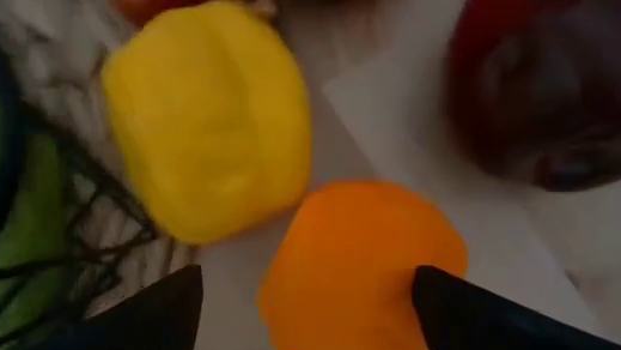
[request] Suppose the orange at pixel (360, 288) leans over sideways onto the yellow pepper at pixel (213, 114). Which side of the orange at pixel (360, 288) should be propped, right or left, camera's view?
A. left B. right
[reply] A
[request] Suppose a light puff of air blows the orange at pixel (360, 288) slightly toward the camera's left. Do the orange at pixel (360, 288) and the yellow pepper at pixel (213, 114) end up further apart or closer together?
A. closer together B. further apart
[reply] A
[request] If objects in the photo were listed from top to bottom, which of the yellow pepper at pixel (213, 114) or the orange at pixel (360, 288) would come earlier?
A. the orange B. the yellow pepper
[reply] B
